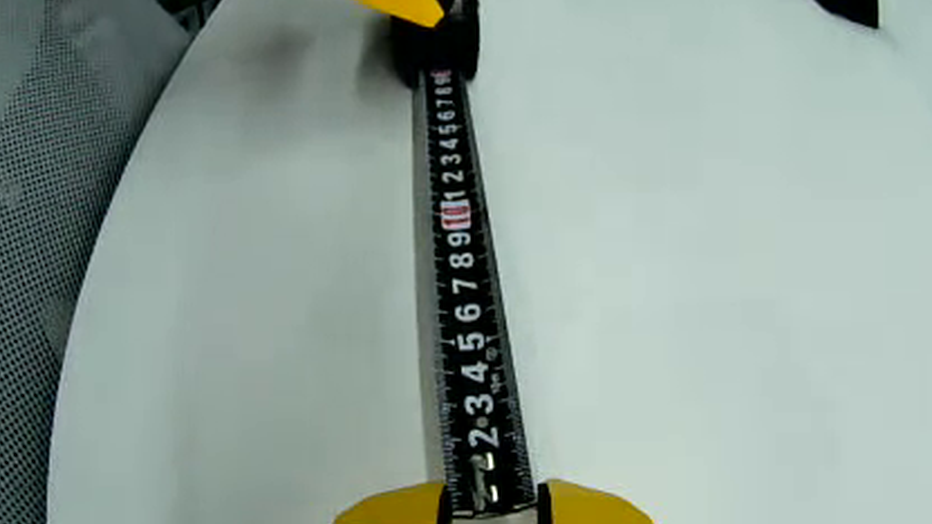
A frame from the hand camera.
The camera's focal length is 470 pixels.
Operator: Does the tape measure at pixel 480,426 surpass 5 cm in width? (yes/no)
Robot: No.
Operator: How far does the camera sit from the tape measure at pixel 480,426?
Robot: 12.1 cm.
